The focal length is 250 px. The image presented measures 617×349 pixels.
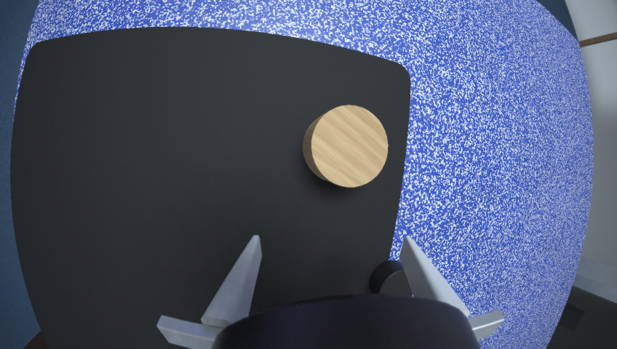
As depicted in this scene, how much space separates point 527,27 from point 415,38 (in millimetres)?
252

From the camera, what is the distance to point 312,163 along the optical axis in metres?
0.150

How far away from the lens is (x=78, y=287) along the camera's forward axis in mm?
137

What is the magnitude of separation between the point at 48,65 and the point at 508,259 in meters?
0.530

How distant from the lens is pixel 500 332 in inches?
9.75

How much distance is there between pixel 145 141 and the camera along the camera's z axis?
145 mm

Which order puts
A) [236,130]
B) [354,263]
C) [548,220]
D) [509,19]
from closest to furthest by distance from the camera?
[236,130], [354,263], [509,19], [548,220]

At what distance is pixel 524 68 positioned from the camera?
21.6 cm

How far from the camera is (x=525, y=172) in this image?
0.223m

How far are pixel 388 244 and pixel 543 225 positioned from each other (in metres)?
0.286

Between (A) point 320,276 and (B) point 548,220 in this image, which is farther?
(B) point 548,220

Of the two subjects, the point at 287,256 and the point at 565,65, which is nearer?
the point at 287,256

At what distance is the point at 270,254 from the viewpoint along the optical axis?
0.169 meters

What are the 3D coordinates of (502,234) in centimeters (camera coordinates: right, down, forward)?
(22.2, 6.9, 22.0)

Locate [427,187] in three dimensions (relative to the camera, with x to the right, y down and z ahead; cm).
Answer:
(9.9, 1.1, 19.1)

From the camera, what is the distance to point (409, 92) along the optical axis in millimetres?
181

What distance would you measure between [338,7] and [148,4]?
152 mm
